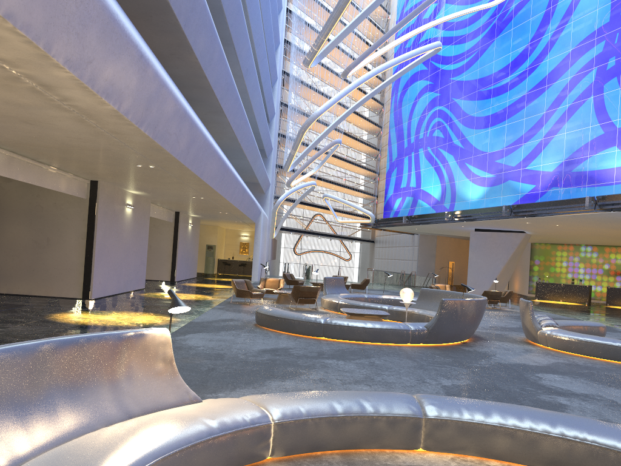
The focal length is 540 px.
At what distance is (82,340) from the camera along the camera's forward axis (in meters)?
3.74

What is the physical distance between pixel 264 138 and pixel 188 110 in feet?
77.0

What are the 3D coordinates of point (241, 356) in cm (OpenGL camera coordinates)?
(-109, -166, -850)

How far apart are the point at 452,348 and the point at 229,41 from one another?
14.0 metres

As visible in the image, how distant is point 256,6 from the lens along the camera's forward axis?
21871mm

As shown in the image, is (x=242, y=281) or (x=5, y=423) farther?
(x=242, y=281)

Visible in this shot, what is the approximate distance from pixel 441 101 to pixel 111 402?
1345 inches

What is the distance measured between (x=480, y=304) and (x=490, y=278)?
22094mm

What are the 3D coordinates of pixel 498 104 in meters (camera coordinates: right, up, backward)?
(10.21, 8.01, -29.25)

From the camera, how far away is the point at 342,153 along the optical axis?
5344 centimetres

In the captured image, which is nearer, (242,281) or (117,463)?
(117,463)

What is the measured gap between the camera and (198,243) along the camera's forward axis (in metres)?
31.4

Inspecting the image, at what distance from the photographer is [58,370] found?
11.6 feet

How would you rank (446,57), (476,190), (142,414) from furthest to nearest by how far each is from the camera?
(446,57)
(476,190)
(142,414)

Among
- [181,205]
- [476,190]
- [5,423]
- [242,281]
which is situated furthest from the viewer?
[476,190]

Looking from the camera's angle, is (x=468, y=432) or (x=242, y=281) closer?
(x=468, y=432)

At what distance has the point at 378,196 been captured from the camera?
197ft

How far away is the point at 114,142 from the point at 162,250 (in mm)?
17167

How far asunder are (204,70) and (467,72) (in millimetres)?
23369

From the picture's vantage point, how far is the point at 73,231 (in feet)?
50.8

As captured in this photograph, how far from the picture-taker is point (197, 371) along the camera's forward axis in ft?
23.8

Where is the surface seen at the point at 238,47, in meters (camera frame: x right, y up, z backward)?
(-2.50, 7.04, -18.52)

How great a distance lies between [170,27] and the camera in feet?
40.9
